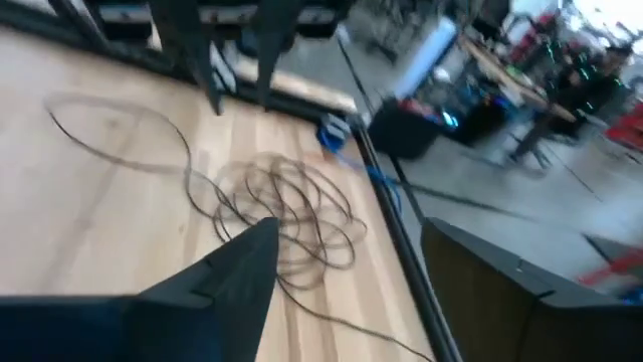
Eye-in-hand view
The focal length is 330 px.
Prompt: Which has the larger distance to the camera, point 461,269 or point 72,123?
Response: point 72,123

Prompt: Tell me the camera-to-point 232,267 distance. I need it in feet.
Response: 0.2

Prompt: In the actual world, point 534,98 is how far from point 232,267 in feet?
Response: 10.7

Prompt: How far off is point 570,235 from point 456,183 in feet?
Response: 4.0

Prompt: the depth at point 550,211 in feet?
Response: 9.8

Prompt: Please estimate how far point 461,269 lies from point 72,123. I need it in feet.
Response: 1.7

